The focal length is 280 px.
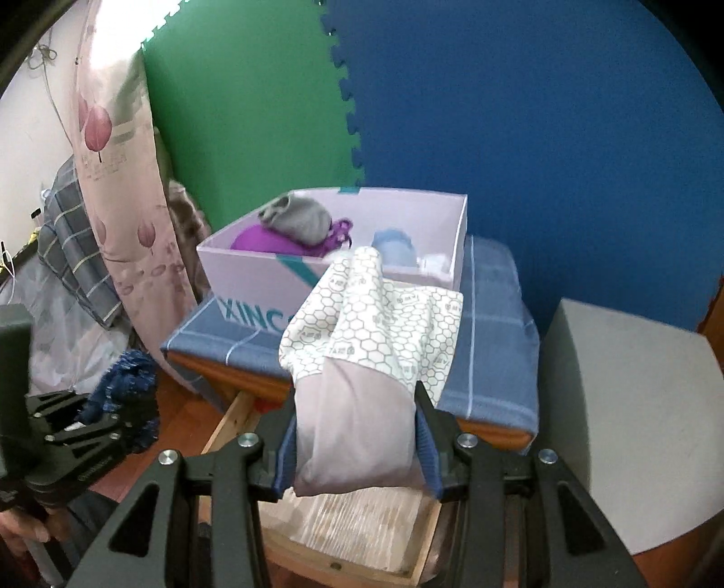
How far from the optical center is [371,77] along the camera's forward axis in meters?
0.371

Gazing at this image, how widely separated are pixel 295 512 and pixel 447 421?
15.81 inches

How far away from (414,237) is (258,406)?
409 mm

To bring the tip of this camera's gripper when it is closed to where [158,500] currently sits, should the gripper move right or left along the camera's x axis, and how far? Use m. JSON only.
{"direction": "left", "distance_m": 0.052}

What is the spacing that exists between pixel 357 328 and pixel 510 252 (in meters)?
0.483

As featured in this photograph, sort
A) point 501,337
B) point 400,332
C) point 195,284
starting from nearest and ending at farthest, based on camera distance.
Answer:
point 400,332 < point 501,337 < point 195,284

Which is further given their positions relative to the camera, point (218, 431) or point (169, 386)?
point (169, 386)

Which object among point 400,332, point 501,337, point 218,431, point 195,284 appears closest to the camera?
point 400,332

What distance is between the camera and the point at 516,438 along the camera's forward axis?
0.672ft

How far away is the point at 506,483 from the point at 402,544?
0.368 m

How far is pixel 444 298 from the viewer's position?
0.144 metres

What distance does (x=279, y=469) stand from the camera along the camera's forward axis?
2.74 inches

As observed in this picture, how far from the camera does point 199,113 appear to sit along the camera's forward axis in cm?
52.9

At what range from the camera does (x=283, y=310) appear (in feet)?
0.944

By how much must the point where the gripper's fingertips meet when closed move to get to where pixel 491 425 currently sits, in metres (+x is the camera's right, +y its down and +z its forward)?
(0.117, 0.063, 0.080)

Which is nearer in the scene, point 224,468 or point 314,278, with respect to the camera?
point 224,468

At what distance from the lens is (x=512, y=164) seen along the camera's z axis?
389 mm

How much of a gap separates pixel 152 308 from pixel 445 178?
0.832 meters

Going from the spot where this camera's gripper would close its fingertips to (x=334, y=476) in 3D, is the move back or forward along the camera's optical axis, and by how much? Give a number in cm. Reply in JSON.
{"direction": "back", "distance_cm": 4.5}

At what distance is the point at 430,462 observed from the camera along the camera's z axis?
0.246 ft

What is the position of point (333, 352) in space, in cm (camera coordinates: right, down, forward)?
(-0.8, 1.4, 9.7)

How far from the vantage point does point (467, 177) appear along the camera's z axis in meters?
0.442

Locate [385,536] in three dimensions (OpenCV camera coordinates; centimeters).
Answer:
(4.1, 32.6, 30.9)

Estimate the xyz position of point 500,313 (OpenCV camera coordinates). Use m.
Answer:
(0.181, 0.001, 0.319)

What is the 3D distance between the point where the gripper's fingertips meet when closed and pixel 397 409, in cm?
4.1

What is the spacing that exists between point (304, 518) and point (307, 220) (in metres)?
0.425

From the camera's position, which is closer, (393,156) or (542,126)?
(542,126)
